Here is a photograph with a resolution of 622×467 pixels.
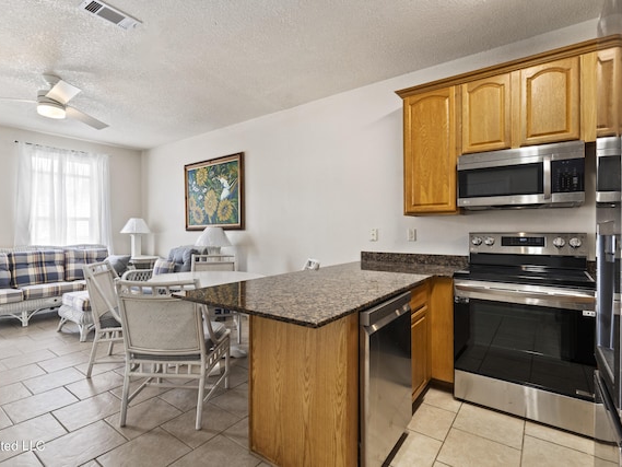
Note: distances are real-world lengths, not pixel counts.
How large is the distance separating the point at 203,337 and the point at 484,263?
2179mm

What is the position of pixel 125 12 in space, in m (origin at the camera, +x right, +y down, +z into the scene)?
(-1.22, -1.45, 2.14)

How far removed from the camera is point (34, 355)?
304 cm

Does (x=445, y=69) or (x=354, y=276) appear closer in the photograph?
(x=354, y=276)

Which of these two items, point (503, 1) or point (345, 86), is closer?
point (503, 1)

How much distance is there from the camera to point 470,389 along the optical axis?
90.5 inches

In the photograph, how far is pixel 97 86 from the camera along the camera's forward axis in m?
3.26

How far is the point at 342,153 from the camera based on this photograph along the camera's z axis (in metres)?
3.49

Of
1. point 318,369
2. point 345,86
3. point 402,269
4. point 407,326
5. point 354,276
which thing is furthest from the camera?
point 345,86

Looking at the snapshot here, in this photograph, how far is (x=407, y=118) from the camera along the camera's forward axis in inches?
108

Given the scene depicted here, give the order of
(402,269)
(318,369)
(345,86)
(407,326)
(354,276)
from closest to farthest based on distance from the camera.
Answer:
(318,369), (407,326), (354,276), (402,269), (345,86)

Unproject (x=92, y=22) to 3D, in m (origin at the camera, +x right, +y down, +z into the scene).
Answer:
(-1.52, -1.46, 2.25)

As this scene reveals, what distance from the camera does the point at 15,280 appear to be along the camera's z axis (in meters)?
4.18

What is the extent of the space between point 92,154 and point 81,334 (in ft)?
10.5

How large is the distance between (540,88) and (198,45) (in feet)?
8.05

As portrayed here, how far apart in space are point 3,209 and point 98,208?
1.19m

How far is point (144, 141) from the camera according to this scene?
5374 millimetres

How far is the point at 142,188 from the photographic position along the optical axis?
6012 millimetres

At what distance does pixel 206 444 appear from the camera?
71.4 inches

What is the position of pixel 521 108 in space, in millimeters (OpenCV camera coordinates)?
(1417, -839, 2300)

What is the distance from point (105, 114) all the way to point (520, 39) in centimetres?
439

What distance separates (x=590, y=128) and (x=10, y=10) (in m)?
3.76

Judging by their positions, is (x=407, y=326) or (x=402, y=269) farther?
(x=402, y=269)
